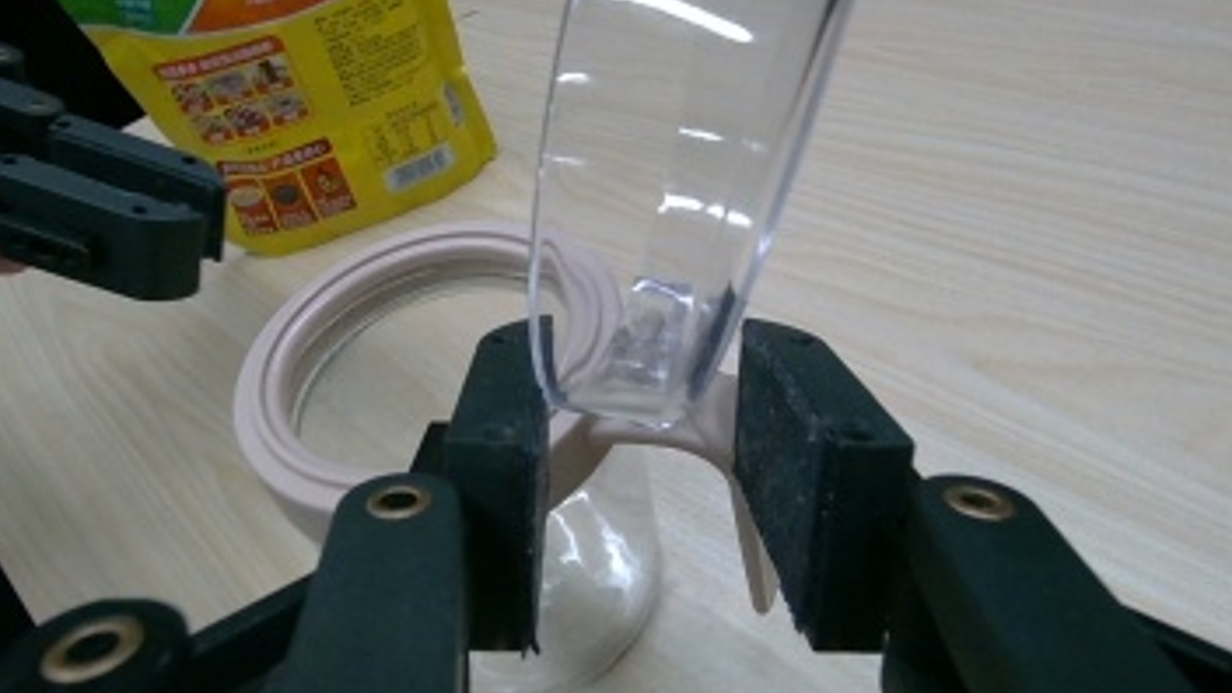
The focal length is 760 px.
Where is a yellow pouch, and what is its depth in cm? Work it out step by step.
Location: (264, 19)
Edges: (126, 88), (447, 2)
Size in the image = sqrt((447 - 126)^2 + (88 - 2)^2) = 332 px
Physical size: about 13.2 cm
Distance = focal length * physical size / size in the image = 760 * 13.2 / 332 = 30.2 cm
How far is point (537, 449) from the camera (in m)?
0.076
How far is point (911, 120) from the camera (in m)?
0.347
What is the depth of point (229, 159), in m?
0.319
